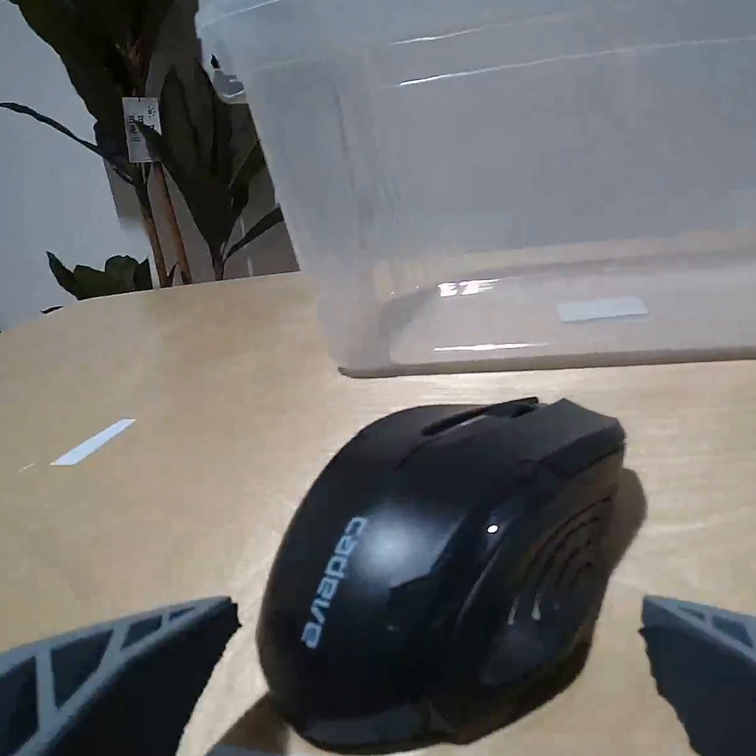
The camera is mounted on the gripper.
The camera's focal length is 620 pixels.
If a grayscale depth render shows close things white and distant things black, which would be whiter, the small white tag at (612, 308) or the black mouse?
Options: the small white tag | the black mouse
the black mouse

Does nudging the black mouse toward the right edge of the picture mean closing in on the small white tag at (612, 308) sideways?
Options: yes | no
yes

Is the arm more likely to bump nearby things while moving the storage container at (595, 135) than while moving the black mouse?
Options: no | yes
yes

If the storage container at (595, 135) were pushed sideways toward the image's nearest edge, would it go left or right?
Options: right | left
right

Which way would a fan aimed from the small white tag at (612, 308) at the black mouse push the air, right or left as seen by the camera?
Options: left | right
left

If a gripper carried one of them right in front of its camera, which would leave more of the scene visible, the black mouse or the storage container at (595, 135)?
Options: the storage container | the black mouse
the black mouse

